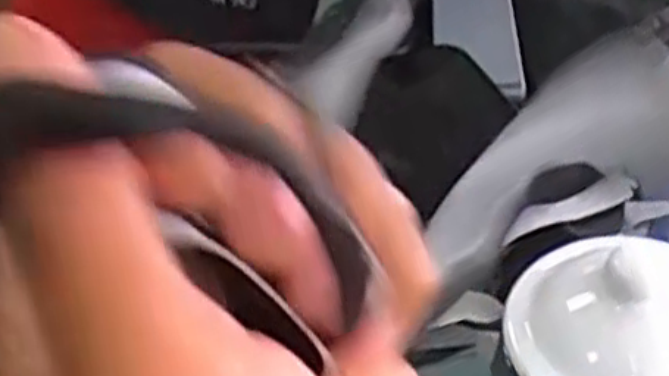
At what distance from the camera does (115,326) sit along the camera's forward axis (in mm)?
129

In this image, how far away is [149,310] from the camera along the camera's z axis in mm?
131

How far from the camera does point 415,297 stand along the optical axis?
17.5 centimetres

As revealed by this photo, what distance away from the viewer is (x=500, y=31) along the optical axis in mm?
640

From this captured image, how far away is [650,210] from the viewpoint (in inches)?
17.18

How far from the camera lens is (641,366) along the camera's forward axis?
0.312 metres

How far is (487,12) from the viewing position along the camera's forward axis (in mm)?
623

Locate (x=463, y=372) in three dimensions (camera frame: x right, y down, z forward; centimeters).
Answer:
(5.7, 8.1, 42.9)

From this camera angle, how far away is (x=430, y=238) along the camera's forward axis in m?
0.199

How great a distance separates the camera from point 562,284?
33.4 centimetres

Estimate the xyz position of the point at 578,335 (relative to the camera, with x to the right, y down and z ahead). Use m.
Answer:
(0.081, 0.049, 0.322)
